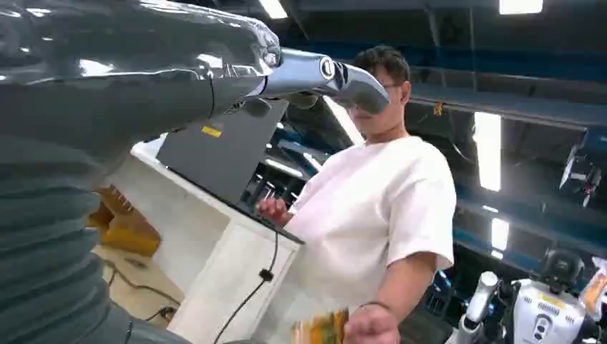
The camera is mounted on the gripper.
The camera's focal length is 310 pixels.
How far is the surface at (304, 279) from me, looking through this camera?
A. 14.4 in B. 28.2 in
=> B.
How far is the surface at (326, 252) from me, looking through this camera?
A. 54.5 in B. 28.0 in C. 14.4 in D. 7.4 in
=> B.
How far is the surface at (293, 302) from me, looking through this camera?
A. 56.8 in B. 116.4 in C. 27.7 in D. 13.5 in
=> C.
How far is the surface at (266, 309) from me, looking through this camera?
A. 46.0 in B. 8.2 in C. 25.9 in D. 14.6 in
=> C.
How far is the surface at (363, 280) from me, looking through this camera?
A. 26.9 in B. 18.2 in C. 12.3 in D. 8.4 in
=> A.
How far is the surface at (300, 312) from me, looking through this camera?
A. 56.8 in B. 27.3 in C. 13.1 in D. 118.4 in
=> B.
